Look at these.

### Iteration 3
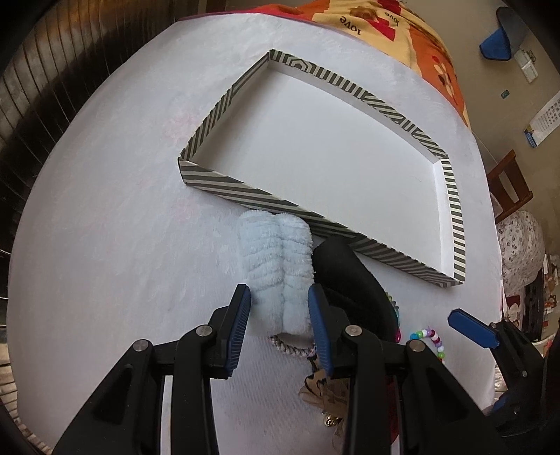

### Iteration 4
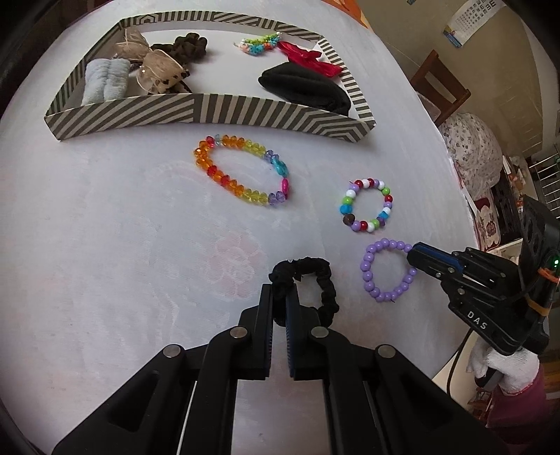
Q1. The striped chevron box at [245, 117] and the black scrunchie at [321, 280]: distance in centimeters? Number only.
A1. 14.9

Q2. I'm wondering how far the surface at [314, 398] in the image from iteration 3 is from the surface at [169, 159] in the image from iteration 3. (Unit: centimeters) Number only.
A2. 23.1

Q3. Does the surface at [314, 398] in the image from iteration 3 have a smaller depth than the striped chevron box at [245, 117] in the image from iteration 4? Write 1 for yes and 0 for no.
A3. 1

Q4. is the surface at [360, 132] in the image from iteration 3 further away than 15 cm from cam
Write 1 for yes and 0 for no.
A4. 1

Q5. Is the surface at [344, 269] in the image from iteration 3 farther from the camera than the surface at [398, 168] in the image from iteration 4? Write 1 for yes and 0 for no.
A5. 0

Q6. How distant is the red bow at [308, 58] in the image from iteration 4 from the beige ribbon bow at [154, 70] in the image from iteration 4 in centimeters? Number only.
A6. 19.8

